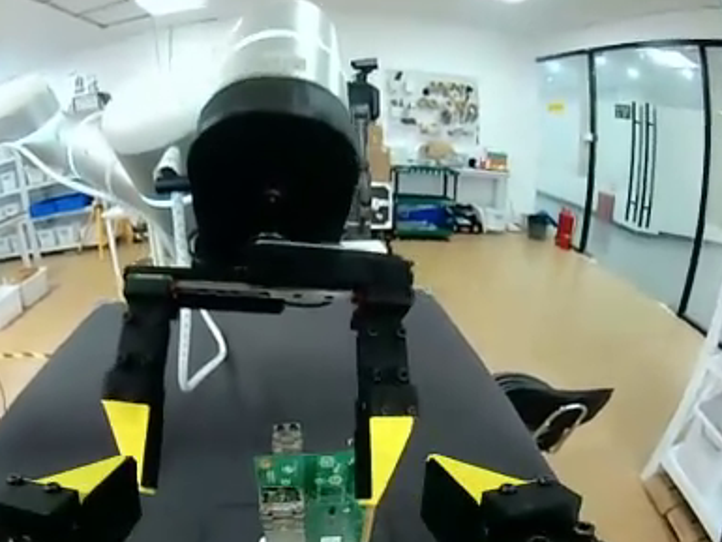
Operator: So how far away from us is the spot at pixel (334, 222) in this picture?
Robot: 0.17 m
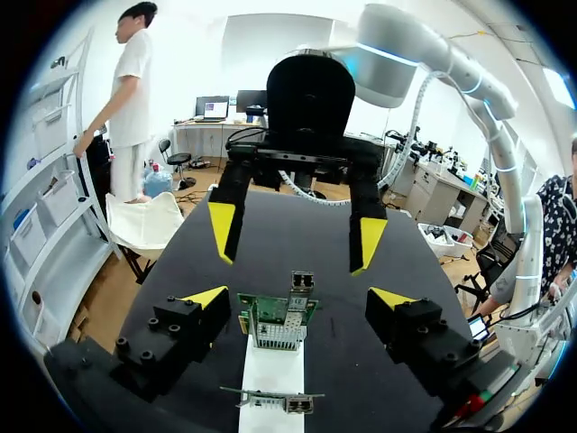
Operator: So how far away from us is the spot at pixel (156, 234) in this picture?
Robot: 0.91 m
